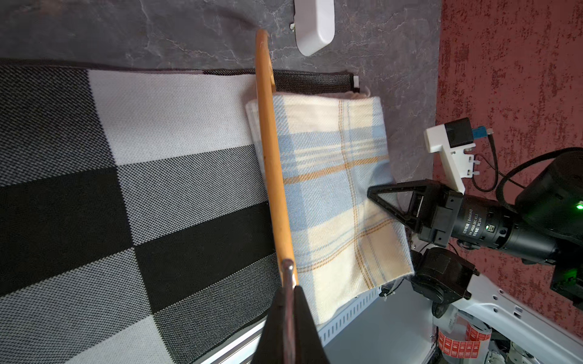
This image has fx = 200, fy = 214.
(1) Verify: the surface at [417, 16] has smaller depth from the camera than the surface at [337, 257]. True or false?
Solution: False.
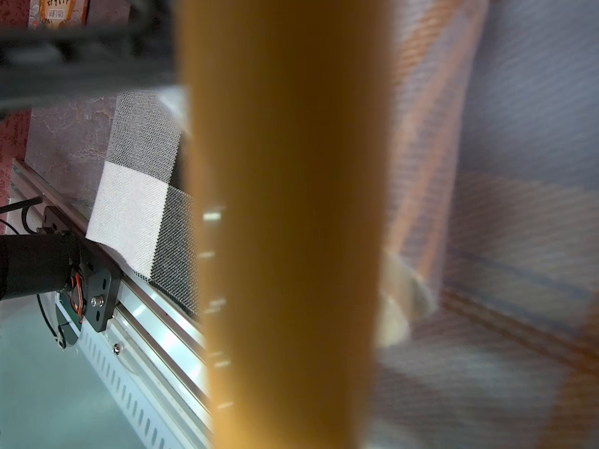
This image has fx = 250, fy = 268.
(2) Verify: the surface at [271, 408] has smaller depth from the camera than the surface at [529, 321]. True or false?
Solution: True.
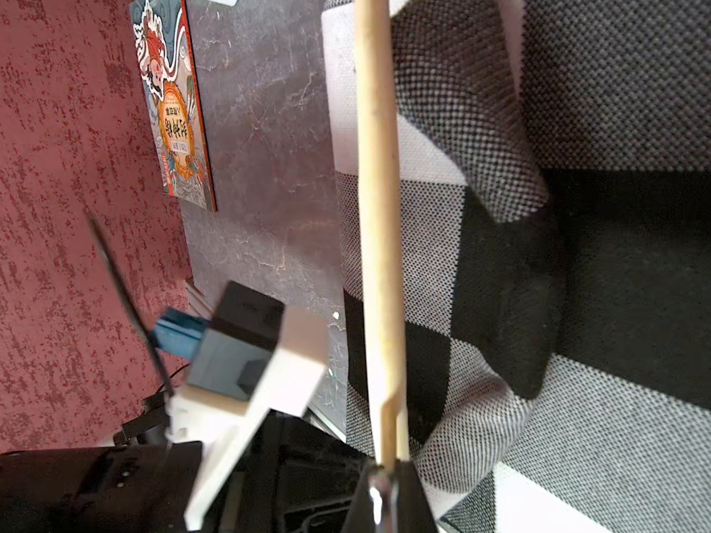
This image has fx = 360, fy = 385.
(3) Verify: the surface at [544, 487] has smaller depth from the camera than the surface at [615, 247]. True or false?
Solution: False.
